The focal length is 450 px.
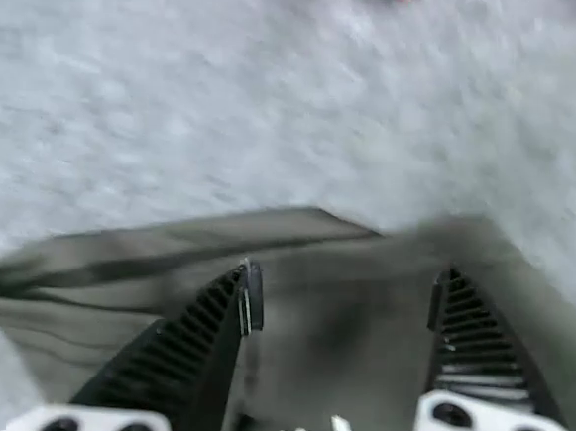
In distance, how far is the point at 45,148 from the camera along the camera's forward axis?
5.84 inches

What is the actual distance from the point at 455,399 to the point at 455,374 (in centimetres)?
1.0

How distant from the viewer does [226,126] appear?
0.151 meters

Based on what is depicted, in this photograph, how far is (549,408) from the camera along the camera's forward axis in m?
0.078

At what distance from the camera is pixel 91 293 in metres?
0.159

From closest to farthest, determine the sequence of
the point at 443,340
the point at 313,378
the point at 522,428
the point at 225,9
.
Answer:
1. the point at 522,428
2. the point at 443,340
3. the point at 225,9
4. the point at 313,378

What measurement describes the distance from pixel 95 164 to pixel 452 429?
0.427 ft

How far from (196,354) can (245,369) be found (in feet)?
0.270

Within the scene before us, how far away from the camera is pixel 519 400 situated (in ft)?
0.264

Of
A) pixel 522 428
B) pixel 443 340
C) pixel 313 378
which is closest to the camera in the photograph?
pixel 522 428

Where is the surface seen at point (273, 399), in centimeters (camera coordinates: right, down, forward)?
(-0.6, 7.1, 17.6)

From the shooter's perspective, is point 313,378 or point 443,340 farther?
point 313,378

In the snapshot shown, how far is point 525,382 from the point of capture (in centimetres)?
8.4

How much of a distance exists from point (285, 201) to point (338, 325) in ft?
0.165

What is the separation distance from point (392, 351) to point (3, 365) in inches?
5.77

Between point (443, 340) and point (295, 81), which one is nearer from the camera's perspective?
point (443, 340)

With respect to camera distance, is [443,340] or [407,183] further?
[407,183]

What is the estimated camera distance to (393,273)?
0.534ft

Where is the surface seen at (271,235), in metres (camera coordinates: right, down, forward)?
(-0.006, 0.007, 0.162)

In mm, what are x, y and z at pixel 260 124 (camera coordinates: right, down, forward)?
(-9, -31, 151)

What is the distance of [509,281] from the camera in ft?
0.548

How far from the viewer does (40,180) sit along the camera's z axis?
0.496 ft
